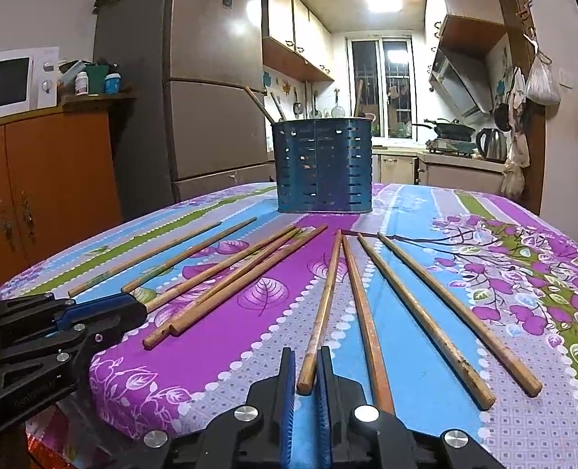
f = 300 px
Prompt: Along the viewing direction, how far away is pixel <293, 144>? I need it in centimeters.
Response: 41.7cm

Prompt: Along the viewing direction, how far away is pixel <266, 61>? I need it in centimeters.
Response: 229.7cm

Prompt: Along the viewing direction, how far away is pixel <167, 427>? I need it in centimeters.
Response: 9.6cm

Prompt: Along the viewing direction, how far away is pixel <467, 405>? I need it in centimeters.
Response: 8.8cm

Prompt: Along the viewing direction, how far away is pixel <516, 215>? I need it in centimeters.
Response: 41.2cm

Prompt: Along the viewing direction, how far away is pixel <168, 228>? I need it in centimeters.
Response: 42.6cm

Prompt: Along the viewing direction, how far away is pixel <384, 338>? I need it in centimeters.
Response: 14.0cm

